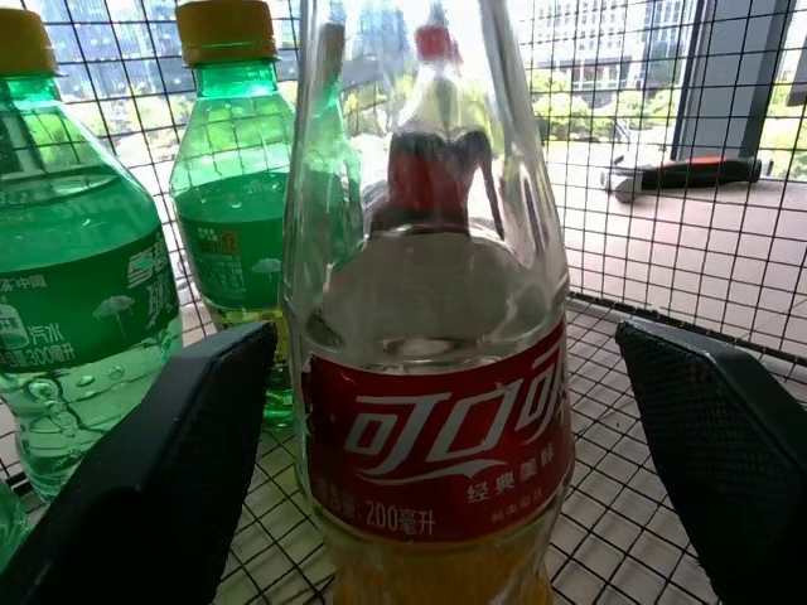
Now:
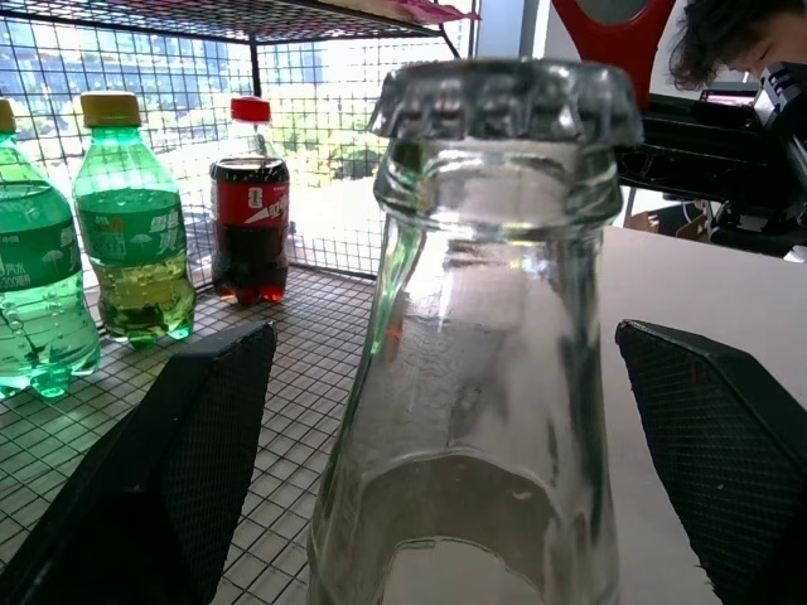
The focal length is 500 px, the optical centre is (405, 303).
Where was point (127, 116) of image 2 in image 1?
[251, 41]
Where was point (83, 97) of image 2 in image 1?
[182, 17]
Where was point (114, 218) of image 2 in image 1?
[224, 232]
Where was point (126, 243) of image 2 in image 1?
[245, 274]
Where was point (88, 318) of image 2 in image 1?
hidden
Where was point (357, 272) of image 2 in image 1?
[594, 300]
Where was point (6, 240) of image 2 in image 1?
[23, 283]
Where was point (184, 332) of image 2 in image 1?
hidden
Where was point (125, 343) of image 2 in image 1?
hidden
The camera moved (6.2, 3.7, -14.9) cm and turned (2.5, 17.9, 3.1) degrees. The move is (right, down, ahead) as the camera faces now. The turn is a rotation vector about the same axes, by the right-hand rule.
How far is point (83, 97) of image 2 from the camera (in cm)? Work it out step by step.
Match in image 1: (182, 17)
Lens distortion: small
Without the rotation = (182, 17) rotated by (-2.5, -17.9, -3.1) degrees = (-54, 4)
Disparity in x = -54 - 83 = -137 px
Pixels from centre = -54 - 405 = -459 px
Depth = (focal length · move right - pixels from centre · move ahead) / disparity = (500 · 6.2 - (-459) · (-14.9)) / (-137) = (3100 - 6839.1) / (-137) = -3739.1 / (-137) = 27.3 cm
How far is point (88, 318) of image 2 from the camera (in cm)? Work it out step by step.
Match in image 1: hidden, so can't triangulate
Estimated depth ≈ 29.1 cm
